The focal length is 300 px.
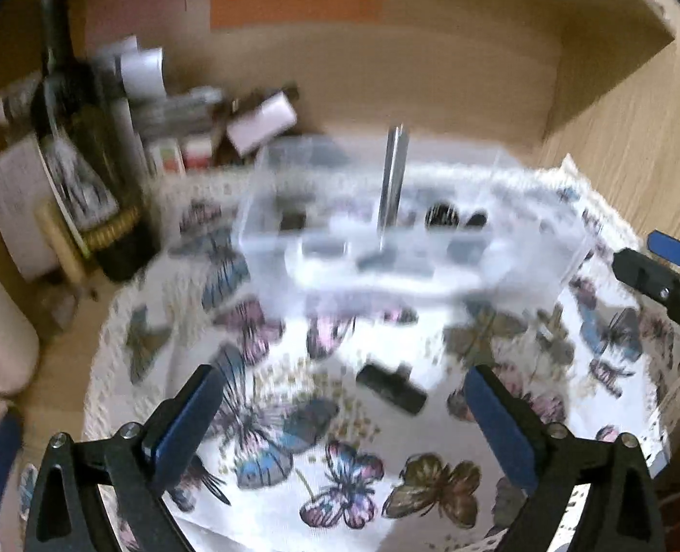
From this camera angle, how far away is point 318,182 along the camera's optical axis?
0.311 m

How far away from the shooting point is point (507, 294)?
0.691 ft

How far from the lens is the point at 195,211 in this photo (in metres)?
0.271

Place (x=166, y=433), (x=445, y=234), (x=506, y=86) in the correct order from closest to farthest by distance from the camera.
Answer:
1. (x=166, y=433)
2. (x=445, y=234)
3. (x=506, y=86)

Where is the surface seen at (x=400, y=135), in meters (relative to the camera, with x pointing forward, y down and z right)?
(0.193, -0.100, 0.042)

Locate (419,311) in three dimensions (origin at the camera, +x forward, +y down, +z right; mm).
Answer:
(211, 25, 58)

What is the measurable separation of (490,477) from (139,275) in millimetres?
307

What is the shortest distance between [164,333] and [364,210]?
21.9 cm

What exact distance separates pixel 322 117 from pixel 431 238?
0.276 m

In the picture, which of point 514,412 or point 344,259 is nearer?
point 514,412

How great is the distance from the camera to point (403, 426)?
0.495ft

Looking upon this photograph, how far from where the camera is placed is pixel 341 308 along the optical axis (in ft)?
0.651

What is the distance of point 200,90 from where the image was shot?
0.937 ft

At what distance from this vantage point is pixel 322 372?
0.175 meters

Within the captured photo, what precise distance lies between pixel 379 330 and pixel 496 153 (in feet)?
0.785

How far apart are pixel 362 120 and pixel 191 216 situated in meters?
0.250

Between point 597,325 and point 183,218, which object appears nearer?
point 597,325

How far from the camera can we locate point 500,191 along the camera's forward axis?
292 millimetres

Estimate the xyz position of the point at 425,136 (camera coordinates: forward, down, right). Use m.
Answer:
(0.391, -0.205, 0.125)

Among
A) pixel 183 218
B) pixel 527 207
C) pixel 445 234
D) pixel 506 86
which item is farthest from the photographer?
pixel 506 86

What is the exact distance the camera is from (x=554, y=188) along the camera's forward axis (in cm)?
36.1

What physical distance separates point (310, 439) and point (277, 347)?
0.211 ft

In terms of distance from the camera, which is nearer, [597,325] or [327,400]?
[327,400]
